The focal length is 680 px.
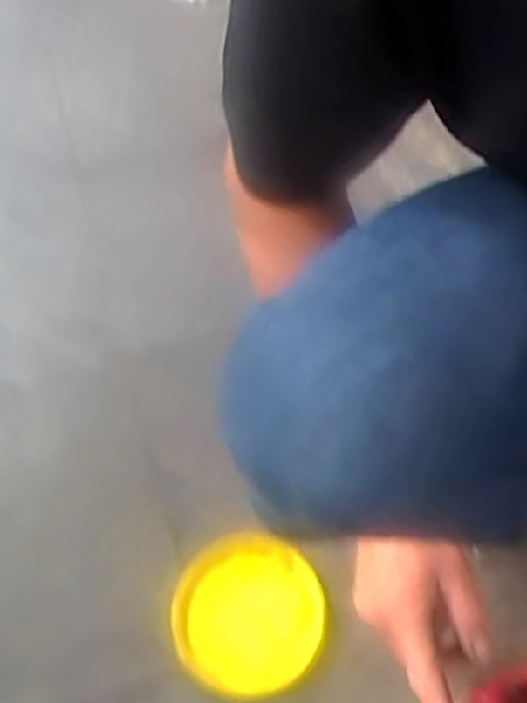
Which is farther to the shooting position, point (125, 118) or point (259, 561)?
point (125, 118)

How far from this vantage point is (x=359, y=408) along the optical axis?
0.780 feet

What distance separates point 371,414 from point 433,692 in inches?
9.27

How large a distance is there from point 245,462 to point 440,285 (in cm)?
10.4

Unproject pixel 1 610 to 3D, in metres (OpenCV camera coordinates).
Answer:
(-0.211, 0.211, 0.557)

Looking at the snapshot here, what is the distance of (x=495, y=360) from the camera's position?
25.5 cm

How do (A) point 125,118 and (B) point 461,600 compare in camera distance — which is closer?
(B) point 461,600

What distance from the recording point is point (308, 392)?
0.250m

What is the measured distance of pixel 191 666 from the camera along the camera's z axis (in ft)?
1.736

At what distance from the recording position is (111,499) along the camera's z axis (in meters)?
0.643

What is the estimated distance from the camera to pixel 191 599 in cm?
54.9

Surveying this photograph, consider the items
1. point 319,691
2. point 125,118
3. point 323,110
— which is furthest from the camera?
point 125,118

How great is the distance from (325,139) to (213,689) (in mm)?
414

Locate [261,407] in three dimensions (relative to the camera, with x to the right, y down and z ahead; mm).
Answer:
(0, 22, 266)

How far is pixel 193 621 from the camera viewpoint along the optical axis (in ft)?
1.776

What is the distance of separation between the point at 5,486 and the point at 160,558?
16.0cm

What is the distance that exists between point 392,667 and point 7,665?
11.88 inches

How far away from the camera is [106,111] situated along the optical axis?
112.8 cm

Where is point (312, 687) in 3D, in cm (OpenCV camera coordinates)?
(3.8, 26.1, 50.7)

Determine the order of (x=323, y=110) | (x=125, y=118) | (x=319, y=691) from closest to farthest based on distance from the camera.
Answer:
(x=323, y=110) → (x=319, y=691) → (x=125, y=118)

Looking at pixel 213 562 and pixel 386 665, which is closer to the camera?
pixel 386 665

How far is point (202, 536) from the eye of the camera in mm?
609

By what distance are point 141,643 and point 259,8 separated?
456mm
